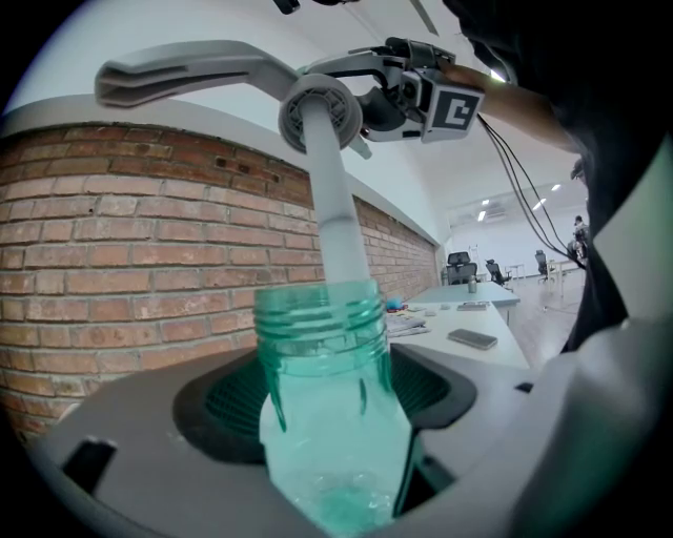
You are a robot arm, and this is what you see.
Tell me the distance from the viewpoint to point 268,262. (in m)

0.458 m.

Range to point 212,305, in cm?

33.0 cm.

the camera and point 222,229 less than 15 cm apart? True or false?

False.

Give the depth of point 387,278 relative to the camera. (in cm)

100.6 cm.

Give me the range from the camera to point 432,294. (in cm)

135.5 cm.

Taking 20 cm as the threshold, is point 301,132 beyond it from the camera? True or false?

False.

